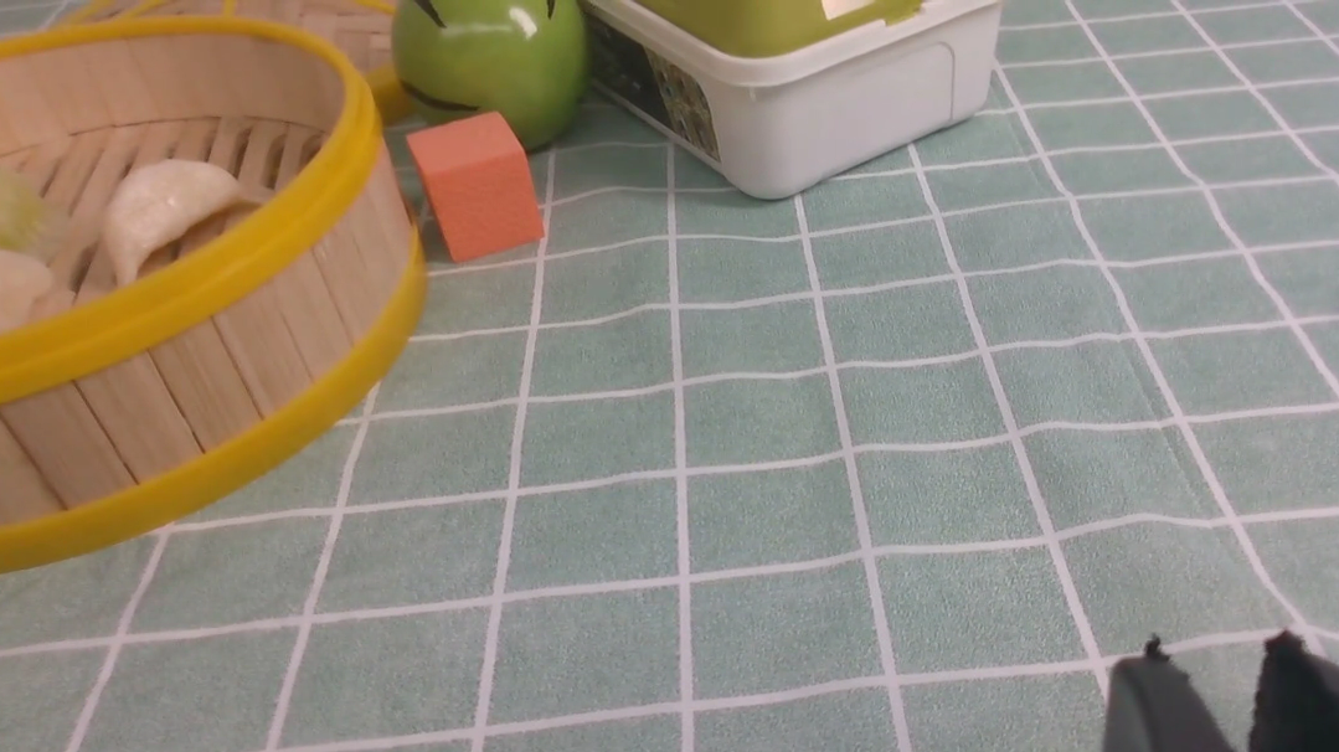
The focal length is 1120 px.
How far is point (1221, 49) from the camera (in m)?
0.48
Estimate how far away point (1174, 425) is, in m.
0.31
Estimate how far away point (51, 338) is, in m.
0.28
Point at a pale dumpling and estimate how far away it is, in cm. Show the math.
Pixel: (178, 190)
Edge pixels: (103, 246), (215, 166)
Size in pixels = sqrt((215 - 103)^2 + (246 - 166)^2) = 138 px
Physical size: about 4.4 cm
Depth = focal length * physical size / size in pixels = 1120 * 4.4 / 138 = 35.7 cm
